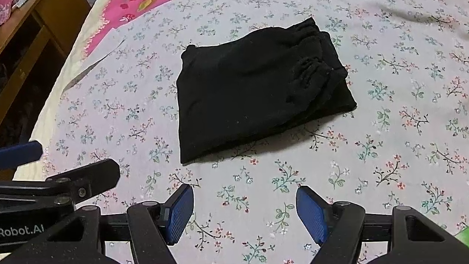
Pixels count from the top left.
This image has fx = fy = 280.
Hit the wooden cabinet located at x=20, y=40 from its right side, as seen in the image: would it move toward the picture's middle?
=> No
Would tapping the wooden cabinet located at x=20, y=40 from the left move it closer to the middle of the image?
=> Yes
